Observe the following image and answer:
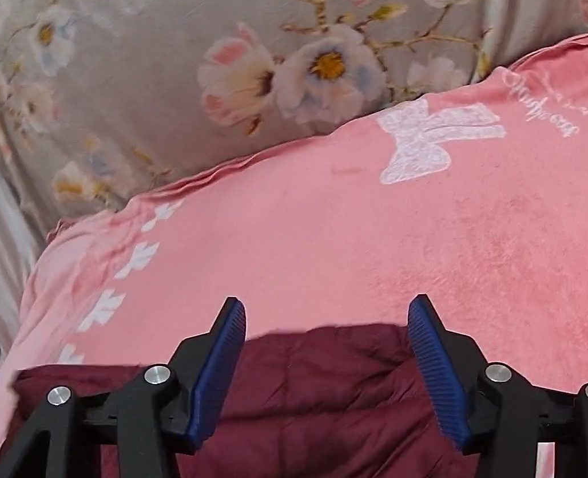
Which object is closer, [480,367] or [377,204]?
[480,367]

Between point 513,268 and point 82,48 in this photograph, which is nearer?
point 513,268

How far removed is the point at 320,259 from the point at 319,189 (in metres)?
0.180

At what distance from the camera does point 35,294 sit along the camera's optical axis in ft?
2.466

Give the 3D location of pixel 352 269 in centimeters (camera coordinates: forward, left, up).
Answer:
(37.8, -6.3, -3.3)

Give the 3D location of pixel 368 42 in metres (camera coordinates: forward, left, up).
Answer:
(0.600, -0.139, 0.379)

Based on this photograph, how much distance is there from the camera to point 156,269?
0.628 metres

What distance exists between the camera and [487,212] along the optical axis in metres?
0.343

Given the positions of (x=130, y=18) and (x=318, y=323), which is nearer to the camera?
(x=318, y=323)

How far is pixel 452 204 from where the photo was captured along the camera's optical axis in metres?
0.384

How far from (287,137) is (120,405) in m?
0.725

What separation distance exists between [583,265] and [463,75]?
538 mm

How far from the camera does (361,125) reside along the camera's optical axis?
0.680m

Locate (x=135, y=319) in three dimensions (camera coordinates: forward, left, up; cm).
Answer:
(51.6, 25.3, -13.0)

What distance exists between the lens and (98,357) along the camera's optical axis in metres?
0.469

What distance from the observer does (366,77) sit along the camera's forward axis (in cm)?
65.3

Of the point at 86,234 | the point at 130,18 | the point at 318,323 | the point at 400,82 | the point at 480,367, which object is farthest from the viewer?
the point at 86,234

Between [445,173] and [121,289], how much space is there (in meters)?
0.602

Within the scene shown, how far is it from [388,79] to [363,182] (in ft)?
0.945

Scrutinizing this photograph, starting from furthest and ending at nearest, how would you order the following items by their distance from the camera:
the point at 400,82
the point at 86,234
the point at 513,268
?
the point at 86,234
the point at 400,82
the point at 513,268

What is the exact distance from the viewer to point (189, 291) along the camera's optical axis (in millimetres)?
510

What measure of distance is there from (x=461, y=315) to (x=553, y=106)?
1.462 feet

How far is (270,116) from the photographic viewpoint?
0.699 meters
